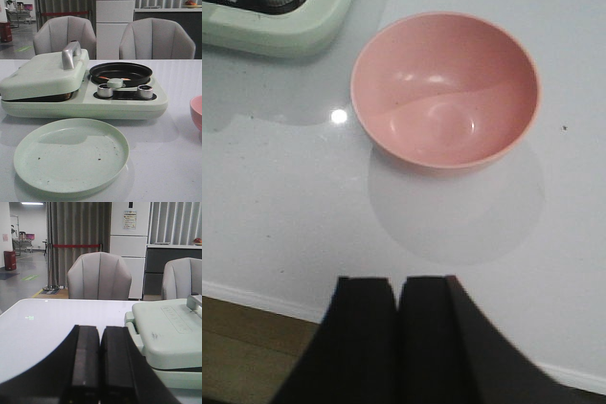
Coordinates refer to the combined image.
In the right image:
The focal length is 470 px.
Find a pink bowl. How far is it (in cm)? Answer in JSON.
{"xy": [443, 91], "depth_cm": 38.7}
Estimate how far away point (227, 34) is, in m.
0.37
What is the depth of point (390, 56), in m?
0.36
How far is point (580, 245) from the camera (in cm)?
34.7
